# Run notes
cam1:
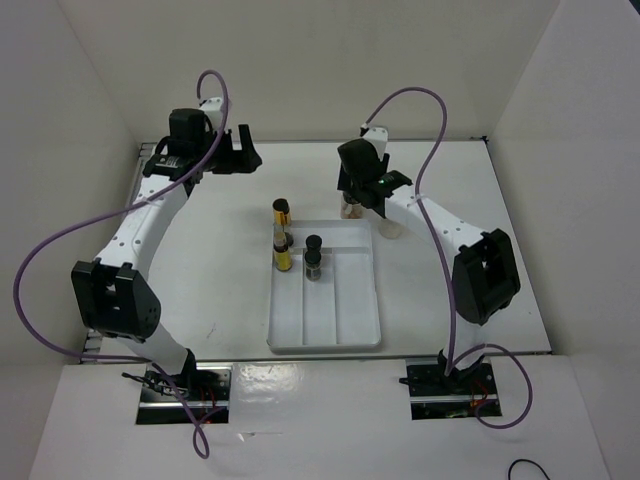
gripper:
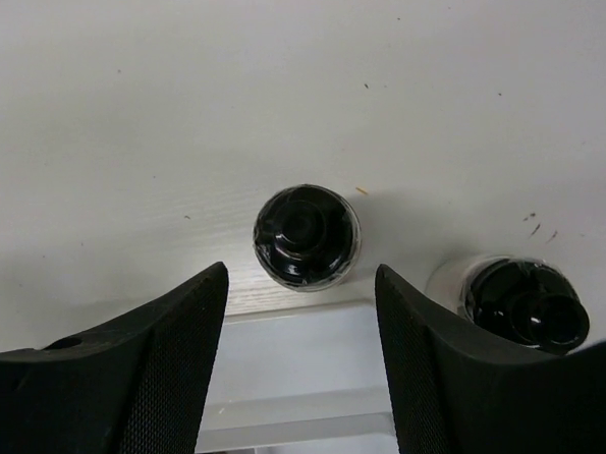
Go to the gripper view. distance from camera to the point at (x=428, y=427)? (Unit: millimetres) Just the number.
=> 77
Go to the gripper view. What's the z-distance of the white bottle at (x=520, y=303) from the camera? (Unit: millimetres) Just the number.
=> 184
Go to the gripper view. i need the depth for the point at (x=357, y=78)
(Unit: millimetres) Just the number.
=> 334
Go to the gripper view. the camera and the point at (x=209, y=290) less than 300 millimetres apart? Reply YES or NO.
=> YES
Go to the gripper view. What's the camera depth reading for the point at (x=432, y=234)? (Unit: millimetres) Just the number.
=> 314
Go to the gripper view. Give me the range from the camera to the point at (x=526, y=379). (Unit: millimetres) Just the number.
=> 44
